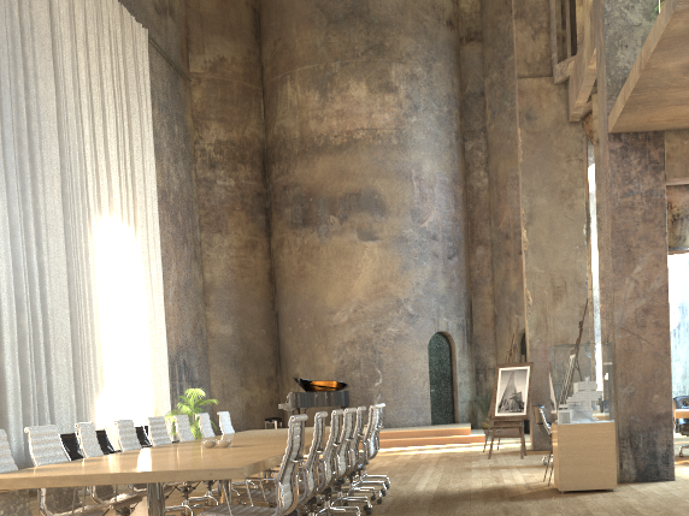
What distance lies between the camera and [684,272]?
25759mm

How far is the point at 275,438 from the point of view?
9.98 meters

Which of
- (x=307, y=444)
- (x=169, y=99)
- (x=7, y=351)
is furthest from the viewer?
(x=169, y=99)

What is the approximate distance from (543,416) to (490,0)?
15.5 meters

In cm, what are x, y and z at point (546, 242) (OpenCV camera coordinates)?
(353, -28, 1876)

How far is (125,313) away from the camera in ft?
64.7

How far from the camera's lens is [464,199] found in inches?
1074

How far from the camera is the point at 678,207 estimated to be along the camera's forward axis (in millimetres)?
20395

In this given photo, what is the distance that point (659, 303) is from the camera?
1162 cm

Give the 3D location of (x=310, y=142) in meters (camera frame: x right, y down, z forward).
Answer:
(-0.79, -2.67, 26.42)

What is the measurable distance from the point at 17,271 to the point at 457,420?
13.5 m

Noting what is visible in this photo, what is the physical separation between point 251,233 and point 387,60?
208 inches

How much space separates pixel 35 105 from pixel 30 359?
3.88 metres

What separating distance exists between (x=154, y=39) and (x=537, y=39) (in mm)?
8833

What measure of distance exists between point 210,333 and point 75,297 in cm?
912

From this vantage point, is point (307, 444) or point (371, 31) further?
point (371, 31)

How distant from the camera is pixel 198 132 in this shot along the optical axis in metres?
26.8

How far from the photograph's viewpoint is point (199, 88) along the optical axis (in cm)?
2697

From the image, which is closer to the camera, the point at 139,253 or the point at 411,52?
the point at 139,253

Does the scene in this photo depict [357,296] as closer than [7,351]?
No

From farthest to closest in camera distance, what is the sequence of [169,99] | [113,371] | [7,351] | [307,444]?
1. [169,99]
2. [113,371]
3. [7,351]
4. [307,444]

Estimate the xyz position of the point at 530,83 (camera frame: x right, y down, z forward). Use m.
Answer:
(3.25, -2.97, 19.14)

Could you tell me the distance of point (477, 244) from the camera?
2735 centimetres
